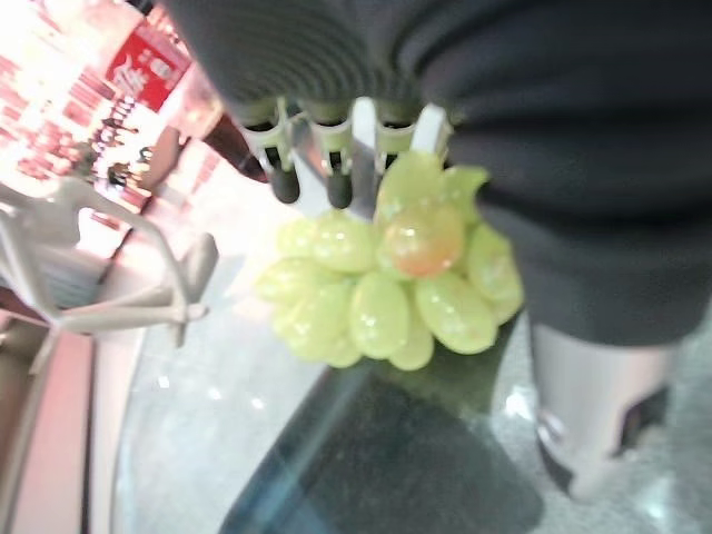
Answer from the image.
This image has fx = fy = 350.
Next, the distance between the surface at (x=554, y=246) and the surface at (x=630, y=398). 33 mm.
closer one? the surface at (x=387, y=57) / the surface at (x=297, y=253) The surface at (x=387, y=57).
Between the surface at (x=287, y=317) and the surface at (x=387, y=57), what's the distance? 106 mm.
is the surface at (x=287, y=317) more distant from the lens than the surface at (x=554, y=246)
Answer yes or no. Yes.
